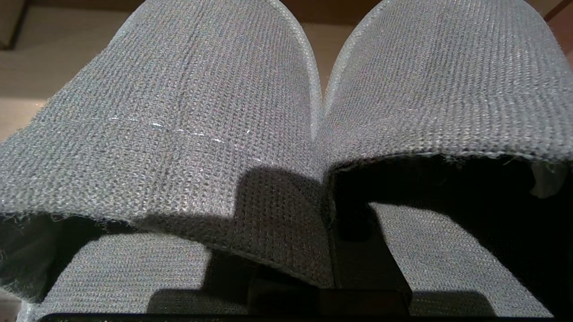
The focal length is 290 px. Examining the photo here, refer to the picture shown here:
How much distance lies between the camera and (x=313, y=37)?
73.3cm
